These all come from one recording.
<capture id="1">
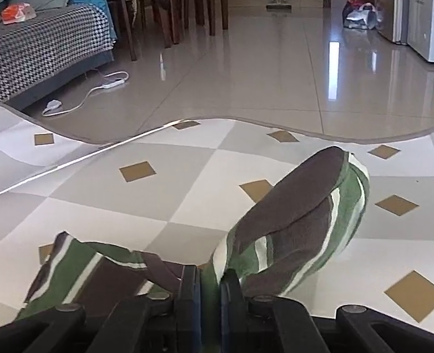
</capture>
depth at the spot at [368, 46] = 264.5 centimetres.
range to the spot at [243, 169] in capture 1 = 57.0 centimetres.
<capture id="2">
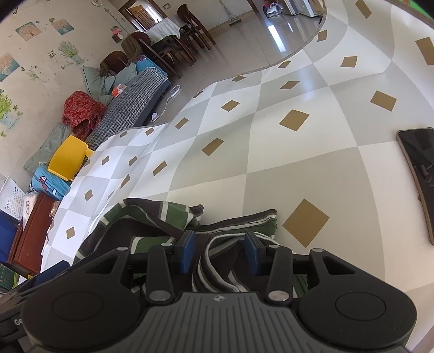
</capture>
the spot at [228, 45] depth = 213.0 centimetres.
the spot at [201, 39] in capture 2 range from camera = 232.7 centimetres.
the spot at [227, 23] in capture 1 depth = 310.7 centimetres.
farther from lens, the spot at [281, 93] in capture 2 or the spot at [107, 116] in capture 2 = The spot at [107, 116] in capture 2.
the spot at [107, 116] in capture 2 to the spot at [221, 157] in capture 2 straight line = 133.7 centimetres.
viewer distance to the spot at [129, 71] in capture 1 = 210.4 centimetres.
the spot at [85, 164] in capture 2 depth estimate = 90.2 centimetres.
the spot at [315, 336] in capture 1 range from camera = 7.7 centimetres.
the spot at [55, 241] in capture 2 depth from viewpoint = 62.8 centimetres.
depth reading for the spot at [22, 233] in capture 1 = 43.7 centimetres.
